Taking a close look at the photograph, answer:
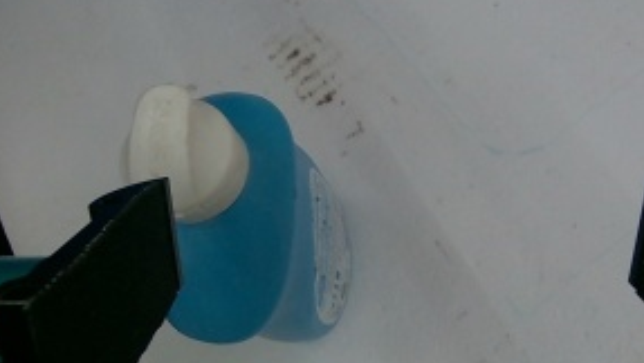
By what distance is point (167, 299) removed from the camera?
9.3 centimetres

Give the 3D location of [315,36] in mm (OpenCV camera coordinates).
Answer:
(-4, -107, 359)

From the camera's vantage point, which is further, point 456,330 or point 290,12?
point 290,12

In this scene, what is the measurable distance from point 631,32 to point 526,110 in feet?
0.309

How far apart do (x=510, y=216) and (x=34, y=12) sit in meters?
0.410

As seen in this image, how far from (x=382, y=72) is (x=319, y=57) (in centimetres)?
4.8

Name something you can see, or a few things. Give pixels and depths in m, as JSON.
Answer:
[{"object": "blue bottle", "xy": [247, 234], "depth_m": 0.150}]

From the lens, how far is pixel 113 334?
0.076 m

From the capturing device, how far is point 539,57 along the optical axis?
1.060 feet

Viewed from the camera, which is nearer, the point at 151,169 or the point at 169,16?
the point at 151,169

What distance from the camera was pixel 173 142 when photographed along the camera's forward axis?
126 mm

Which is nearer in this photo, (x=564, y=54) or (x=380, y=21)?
(x=564, y=54)

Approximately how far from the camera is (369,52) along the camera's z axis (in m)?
0.347

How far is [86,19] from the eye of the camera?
0.403m

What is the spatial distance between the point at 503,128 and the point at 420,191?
70mm

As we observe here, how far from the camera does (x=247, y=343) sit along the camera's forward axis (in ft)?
1.000

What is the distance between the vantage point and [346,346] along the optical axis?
0.962ft

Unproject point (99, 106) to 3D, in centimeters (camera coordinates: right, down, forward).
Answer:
(-16.7, -5.7, 37.5)
